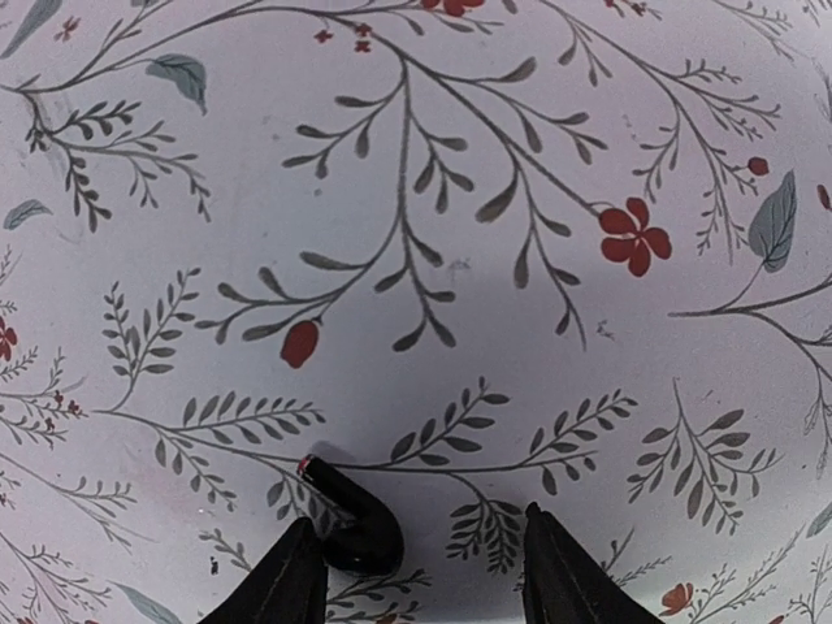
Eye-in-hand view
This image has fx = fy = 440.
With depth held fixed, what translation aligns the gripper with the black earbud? Correction is 13 millimeters left and 1 millimeter down.
